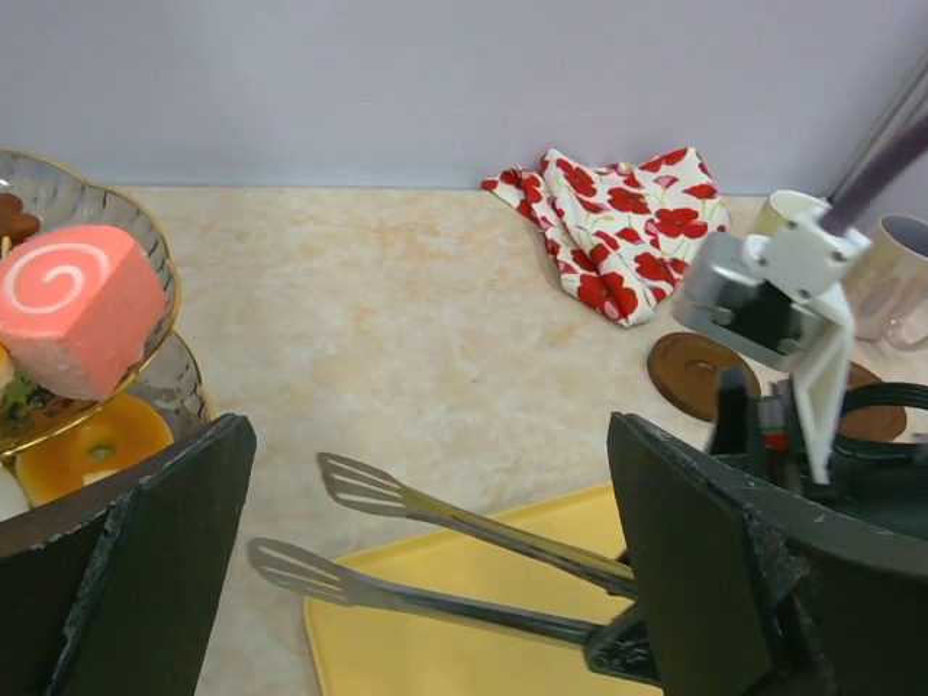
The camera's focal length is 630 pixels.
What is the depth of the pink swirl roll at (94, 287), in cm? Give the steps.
True span ≈ 5.8 cm
Edge pixels: (18, 364), (138, 244)
Span in the image = √((138 − 18)² + (364 − 244)²) = 170 px
Depth = focal length × true span ÷ span in the image = 630 × 5.8 ÷ 170 = 21.5 cm
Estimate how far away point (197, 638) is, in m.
0.114
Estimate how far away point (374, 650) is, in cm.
39.0
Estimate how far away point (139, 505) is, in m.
0.090
